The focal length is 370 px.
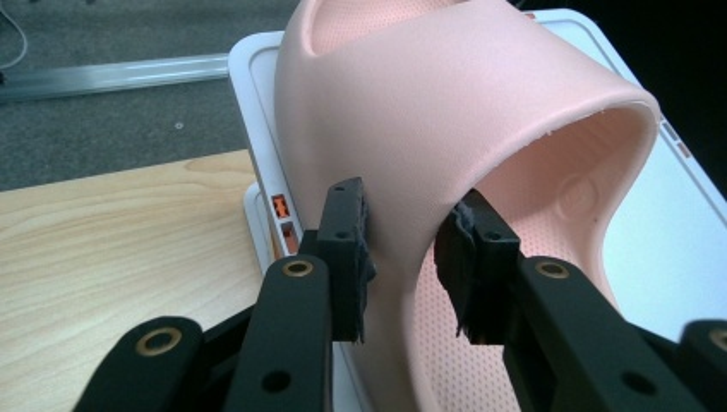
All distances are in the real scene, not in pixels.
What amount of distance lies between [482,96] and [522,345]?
0.202 ft

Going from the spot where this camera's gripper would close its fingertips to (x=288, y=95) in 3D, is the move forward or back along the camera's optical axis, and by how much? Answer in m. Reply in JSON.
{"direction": "forward", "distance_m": 0.049}

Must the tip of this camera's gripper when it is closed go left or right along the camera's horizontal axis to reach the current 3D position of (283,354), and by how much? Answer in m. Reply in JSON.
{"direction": "left", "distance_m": 0.021}

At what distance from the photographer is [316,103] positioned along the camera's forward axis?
14.3cm

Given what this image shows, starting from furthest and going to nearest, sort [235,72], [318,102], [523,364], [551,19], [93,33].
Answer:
[93,33]
[551,19]
[235,72]
[318,102]
[523,364]

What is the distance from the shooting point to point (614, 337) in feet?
0.184

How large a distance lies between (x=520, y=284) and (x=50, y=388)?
308 millimetres

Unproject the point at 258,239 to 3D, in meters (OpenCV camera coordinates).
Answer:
(-0.086, 0.027, 0.302)

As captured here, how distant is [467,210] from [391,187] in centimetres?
2.2

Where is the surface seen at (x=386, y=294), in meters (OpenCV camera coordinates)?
(0.006, 0.025, 0.105)

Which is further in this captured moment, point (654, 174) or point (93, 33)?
point (93, 33)

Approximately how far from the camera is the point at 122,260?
0.281m

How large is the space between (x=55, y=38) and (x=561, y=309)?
1.430m

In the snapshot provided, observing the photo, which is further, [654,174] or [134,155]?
[134,155]

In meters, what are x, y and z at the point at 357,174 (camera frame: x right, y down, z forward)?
(-0.002, -0.010, 0.116)

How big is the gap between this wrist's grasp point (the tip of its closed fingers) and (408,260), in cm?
1.9

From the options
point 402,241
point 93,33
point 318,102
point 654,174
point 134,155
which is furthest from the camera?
point 93,33

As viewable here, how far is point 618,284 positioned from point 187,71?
1.218m

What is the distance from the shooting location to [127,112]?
40.28 inches

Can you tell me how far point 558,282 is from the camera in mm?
69

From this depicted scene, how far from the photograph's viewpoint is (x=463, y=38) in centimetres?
11.8

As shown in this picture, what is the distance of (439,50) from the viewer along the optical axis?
11.7cm

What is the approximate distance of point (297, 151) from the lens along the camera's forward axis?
0.152 m

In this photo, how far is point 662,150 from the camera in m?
0.220

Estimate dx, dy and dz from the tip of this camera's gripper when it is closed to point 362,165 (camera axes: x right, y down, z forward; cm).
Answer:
(-1.0, -1.4, 0.2)

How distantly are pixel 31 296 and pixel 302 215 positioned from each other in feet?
0.799

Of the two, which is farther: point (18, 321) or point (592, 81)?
point (18, 321)
